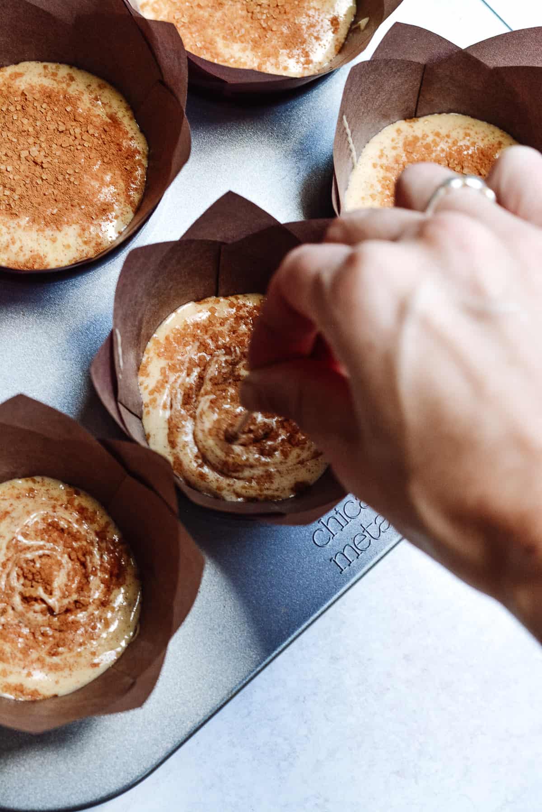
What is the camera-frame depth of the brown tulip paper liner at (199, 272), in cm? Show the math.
Edge pixels: (232, 192), (232, 515)
True size parallel to the image plane ~ 9.4 cm
Size in the image = 515 - 192 = 323 px
Focal length ~ 1490 px
Depth = focal length * true size / size in the image = 1490 * 9.4 / 323 = 43.4 cm
